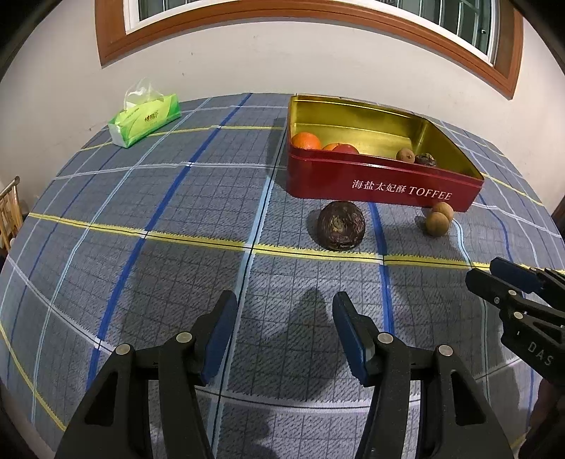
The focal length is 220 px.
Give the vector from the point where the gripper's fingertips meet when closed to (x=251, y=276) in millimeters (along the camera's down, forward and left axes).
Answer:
(-8, 23, 23)

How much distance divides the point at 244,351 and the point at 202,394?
0.041m

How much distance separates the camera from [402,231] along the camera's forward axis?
18.0cm

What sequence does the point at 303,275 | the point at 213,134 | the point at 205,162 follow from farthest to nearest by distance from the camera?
the point at 213,134, the point at 205,162, the point at 303,275

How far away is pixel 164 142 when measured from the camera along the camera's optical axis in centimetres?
29.1

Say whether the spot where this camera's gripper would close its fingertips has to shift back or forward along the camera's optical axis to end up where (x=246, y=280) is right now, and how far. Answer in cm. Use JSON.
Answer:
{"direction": "forward", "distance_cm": 2.2}

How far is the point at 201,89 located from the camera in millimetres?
526

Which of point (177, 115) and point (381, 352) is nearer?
point (381, 352)

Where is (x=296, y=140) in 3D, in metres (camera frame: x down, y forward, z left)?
(-0.097, 0.198, -0.013)

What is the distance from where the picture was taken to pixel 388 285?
14.9cm

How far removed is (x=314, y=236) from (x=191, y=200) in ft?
0.417

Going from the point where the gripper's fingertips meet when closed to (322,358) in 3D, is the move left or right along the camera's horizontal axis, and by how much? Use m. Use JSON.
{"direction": "right", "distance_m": 0.025}

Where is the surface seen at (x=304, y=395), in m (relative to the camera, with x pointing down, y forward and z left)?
(0.093, 0.105, -0.012)

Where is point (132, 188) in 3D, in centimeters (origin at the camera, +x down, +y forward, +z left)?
(-6.5, 22.0, 19.1)

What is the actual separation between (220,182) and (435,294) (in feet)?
0.758

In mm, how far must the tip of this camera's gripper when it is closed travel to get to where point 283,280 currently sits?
22

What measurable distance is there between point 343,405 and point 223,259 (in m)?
0.134

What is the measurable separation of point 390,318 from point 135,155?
15.54 inches

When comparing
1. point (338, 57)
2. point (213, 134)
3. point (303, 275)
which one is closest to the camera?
point (303, 275)

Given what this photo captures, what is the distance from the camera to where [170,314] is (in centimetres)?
13.4

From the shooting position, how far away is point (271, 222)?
185 mm

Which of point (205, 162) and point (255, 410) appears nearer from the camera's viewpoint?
point (255, 410)

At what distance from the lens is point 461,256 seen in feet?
0.534

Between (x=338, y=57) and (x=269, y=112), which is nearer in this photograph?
(x=269, y=112)

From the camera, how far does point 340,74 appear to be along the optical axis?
1.585ft

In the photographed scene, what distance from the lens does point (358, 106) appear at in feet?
0.910

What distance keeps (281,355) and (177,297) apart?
0.084m
